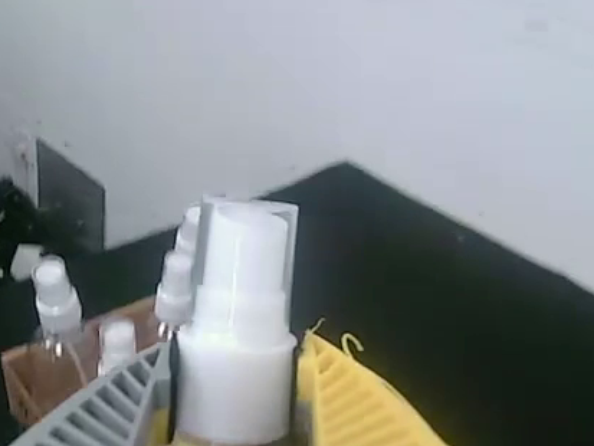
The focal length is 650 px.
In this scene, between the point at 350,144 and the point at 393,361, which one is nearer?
the point at 393,361

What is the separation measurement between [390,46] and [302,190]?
0.662 ft

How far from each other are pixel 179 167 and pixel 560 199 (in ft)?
2.301

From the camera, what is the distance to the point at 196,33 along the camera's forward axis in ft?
3.441

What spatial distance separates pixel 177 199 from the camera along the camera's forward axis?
1.242 metres

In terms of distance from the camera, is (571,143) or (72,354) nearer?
(72,354)

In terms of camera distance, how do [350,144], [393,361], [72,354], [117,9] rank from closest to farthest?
[72,354]
[393,361]
[350,144]
[117,9]

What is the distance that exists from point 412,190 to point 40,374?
0.553m

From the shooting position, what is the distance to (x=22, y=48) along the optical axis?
1521 mm

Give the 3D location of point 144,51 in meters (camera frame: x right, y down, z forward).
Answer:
(-0.274, -0.309, 1.167)

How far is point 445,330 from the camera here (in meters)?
0.615

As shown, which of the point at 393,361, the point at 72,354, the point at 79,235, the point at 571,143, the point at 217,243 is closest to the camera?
the point at 217,243

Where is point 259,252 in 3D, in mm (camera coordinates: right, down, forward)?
(-7, 6, 127)

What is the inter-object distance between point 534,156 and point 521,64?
0.098 m

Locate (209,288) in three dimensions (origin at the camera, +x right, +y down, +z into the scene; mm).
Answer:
(-17, 13, 126)

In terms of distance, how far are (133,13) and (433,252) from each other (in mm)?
738

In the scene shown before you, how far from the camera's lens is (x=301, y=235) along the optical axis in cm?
71.8

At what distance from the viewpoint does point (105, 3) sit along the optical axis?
3.965 feet

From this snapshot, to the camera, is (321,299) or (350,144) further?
(350,144)

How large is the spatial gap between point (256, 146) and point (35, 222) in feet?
3.229

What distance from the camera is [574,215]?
28.00 inches

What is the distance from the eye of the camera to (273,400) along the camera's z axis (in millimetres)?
127

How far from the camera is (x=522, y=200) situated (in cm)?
74.5
